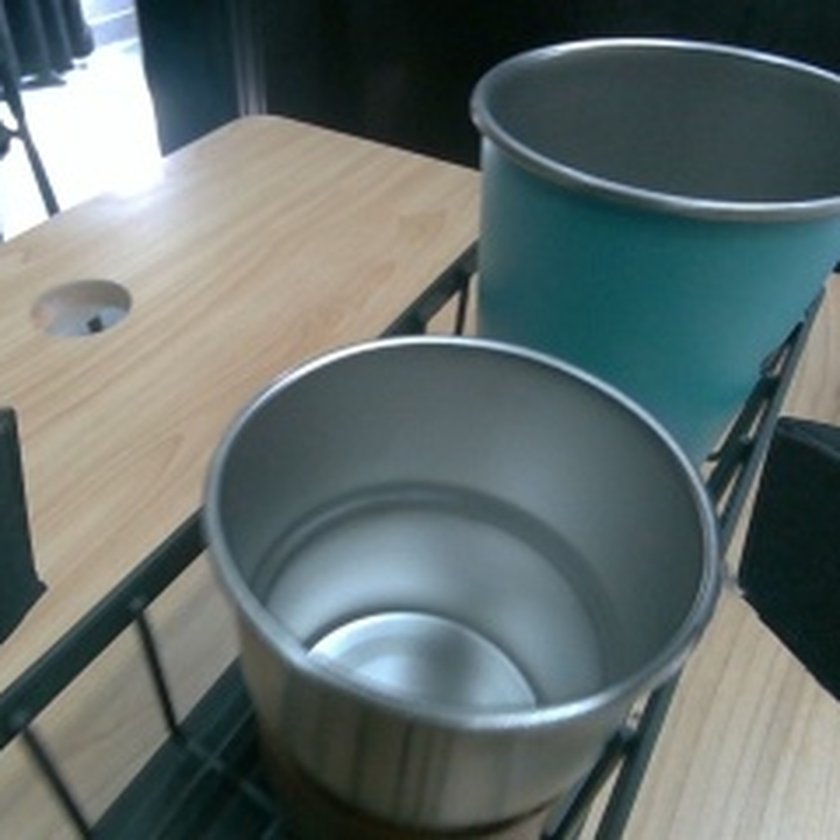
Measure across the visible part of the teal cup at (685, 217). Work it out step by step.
True size ≈ 7.9 cm
Endpoints: (474, 91), (816, 296)
Size in the image = √((816 − 474)² + (296 − 91)²) = 399 px
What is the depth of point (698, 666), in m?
0.24
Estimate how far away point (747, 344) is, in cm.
15.1
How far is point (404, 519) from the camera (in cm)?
17.1
